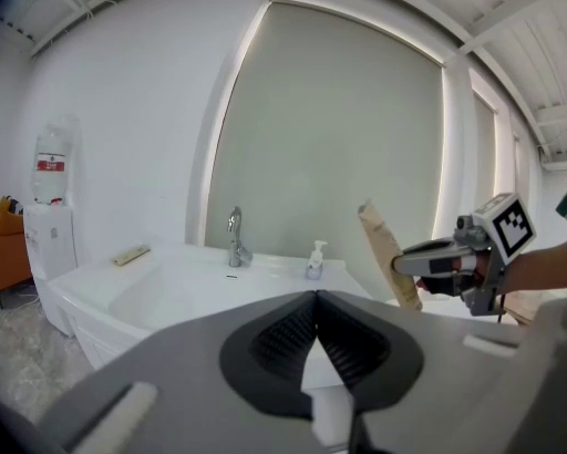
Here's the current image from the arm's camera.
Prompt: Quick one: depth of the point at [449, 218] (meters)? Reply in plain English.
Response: From the viewpoint of this photo, the point at [449, 218] is 0.847m away.

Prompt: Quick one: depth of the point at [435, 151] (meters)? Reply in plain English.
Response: From the viewpoint of this photo, the point at [435, 151] is 0.853m away.

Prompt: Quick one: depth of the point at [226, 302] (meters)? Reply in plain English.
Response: From the viewpoint of this photo, the point at [226, 302] is 0.585m away.

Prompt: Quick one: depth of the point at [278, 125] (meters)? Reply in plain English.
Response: From the viewpoint of this photo, the point at [278, 125] is 0.819m away.

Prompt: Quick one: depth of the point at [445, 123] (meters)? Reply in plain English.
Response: From the viewpoint of this photo, the point at [445, 123] is 0.809m away.

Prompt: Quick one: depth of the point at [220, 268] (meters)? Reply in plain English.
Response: From the viewpoint of this photo, the point at [220, 268] is 0.688m away.

